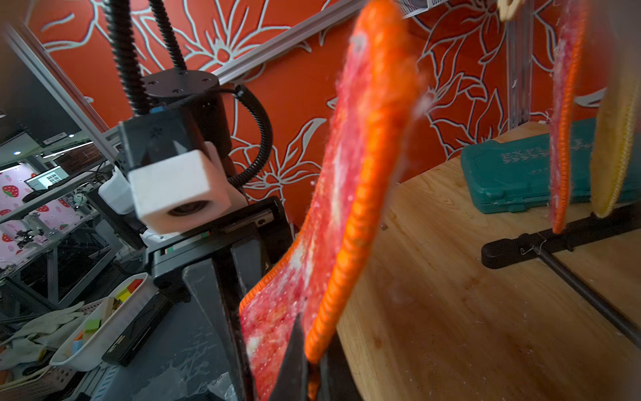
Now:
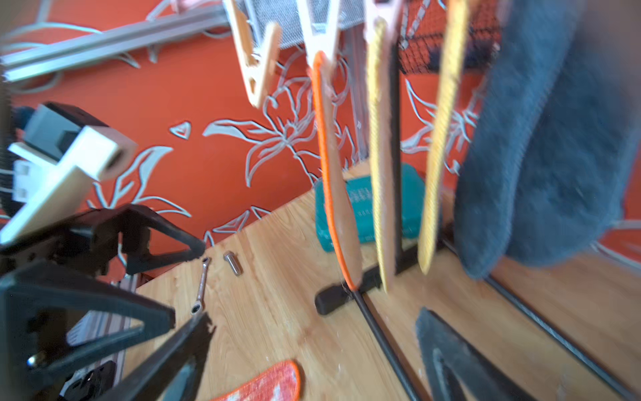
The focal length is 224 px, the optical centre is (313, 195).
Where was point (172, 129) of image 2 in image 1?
[328, 103]
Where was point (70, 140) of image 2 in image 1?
moved
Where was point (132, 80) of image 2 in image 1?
[306, 63]
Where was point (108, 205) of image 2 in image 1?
[280, 167]
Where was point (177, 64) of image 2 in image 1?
[338, 44]
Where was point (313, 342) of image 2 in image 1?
[485, 289]
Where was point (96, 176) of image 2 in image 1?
moved
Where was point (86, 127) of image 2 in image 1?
moved
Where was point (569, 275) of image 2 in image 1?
out of view
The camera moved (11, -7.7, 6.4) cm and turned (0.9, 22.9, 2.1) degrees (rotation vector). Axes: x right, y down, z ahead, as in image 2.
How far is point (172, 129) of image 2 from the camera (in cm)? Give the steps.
Match in image 1: (328, 103)
Lens distortion: small
Without the rotation = (328, 103) rotated by (-0.9, -22.9, -2.1) degrees = (232, 103)
Disparity in x = 232 − 172 = 60 px
Pixels from centre = 232 − 313 = -81 px
Depth = (focal length × move right − pixels from centre × move ahead) ÷ disparity = (224 × 11 − (-81) × 6.4) ÷ 60 = (2464 − (-518.4)) ÷ 60 = 2982.4 ÷ 60 = 49.7 cm
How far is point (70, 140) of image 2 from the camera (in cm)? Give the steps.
Match in image 1: it moved, so can't triangulate
Depth by eye ≈ 14.9 cm
